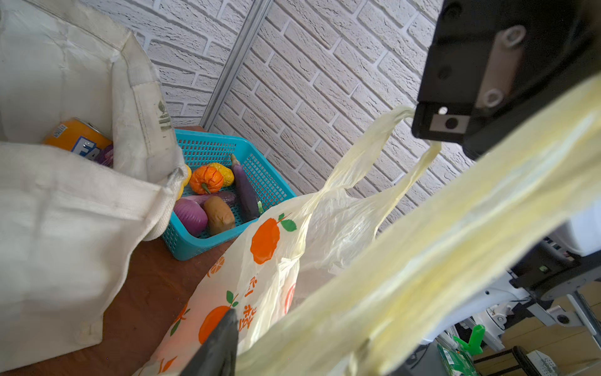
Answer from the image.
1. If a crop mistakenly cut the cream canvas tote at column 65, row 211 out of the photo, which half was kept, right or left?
right
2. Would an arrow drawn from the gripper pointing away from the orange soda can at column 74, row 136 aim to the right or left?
right
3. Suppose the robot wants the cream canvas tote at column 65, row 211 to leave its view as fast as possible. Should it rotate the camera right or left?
right
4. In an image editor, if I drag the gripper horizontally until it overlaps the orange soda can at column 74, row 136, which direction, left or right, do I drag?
left
